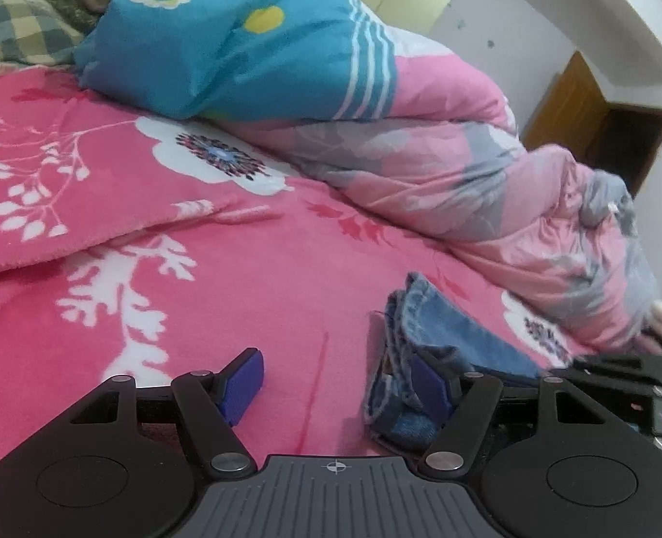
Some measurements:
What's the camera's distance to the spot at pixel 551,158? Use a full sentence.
Along the camera's viewing axis, the spot at pixel 551,158 is 653 mm out.
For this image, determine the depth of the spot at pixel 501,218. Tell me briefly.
The depth of the spot at pixel 501,218 is 589 mm.
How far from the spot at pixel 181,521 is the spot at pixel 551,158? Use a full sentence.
The vector from the spot at pixel 551,158 to the spot at pixel 181,521 has a length of 833 mm.
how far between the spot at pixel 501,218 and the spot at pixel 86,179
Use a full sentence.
The spot at pixel 501,218 and the spot at pixel 86,179 are 606 mm apart.
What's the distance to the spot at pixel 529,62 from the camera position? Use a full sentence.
Looking through the camera, the spot at pixel 529,62 is about 2146 mm away.
